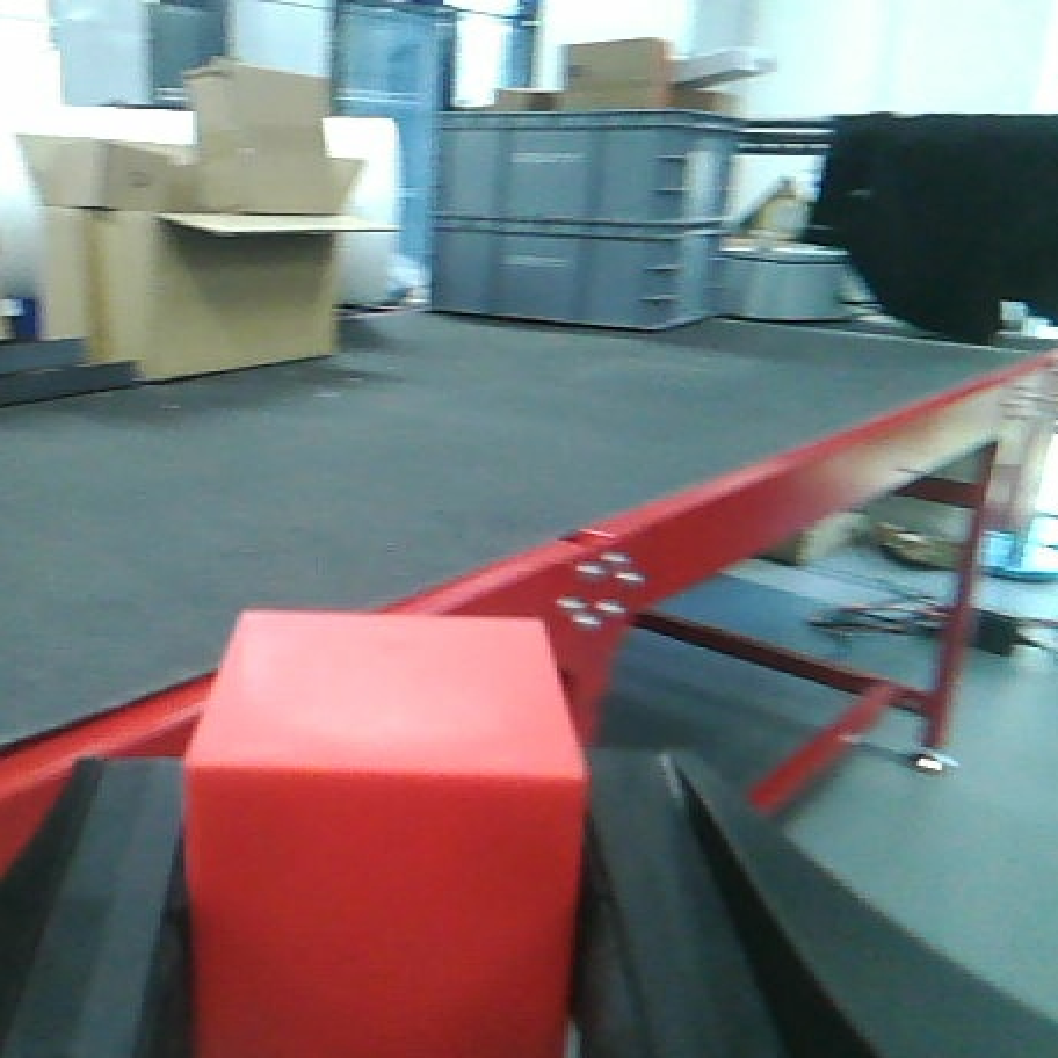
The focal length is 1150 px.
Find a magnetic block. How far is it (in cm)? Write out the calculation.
Pixel: (386, 848)
Edges: (184, 856), (578, 869)
Size in pixels = √((578 - 184)² + (869 - 856)²) = 394 px
Actual size ≈ 3.4 cm
Depth = focal length × actual size / size in pixels = 1150 × 3.4 / 394 = 9.9 cm
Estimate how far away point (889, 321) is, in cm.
242.6
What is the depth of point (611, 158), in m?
2.235
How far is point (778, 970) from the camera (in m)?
0.080
